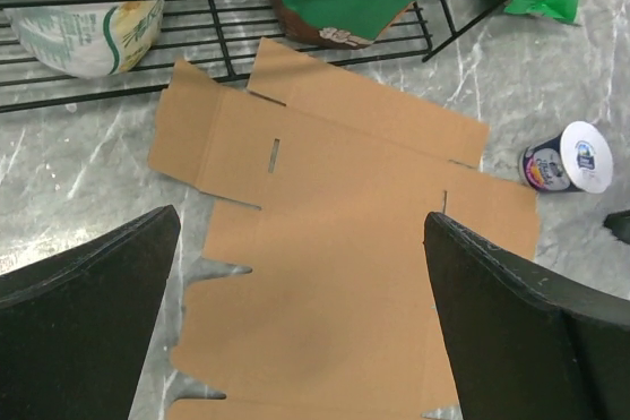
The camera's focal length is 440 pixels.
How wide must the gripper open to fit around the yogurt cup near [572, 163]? roughly 6.2 cm
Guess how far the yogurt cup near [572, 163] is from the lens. roughly 42.3 cm
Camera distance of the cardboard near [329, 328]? roughly 36.3 cm
